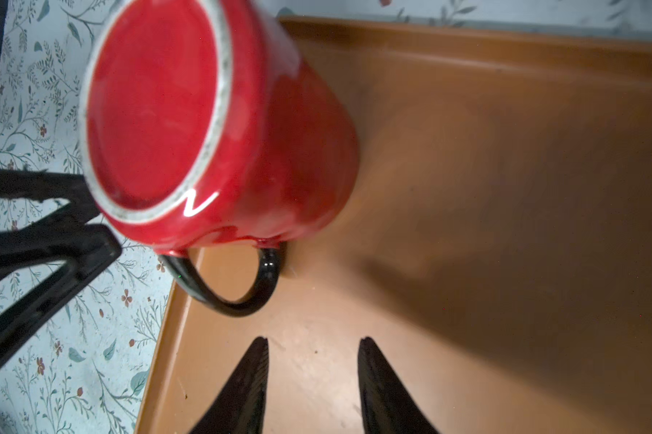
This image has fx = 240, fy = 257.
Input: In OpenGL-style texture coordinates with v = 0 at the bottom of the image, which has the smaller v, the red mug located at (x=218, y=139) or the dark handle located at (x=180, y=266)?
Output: the dark handle
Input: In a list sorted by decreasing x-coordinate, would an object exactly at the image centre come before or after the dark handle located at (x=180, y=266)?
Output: before
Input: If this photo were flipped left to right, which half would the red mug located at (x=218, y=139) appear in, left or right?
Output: right
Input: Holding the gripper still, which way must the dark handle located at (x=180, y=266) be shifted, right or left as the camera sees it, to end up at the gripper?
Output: right
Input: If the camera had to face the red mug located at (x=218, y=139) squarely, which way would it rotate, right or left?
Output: left
